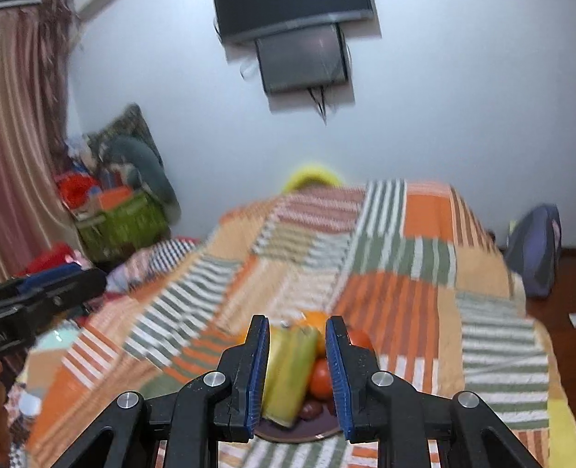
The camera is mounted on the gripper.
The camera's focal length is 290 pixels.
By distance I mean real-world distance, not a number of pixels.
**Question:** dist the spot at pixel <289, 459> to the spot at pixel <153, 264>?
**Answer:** 94.5 cm.

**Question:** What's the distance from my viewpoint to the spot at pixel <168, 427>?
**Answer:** 5.8 cm.

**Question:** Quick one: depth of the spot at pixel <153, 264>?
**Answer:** 100.6 cm.

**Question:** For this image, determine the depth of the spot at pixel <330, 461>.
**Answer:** 21.5 cm.

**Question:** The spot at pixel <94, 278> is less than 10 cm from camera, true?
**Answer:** No.

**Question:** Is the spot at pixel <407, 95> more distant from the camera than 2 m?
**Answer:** No.

